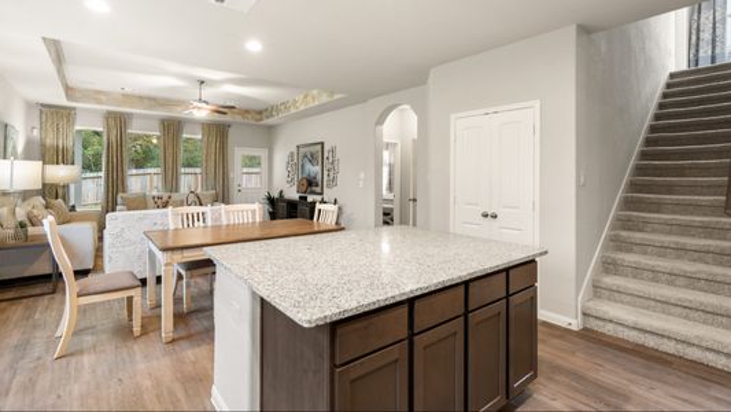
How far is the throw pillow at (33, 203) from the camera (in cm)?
487.9
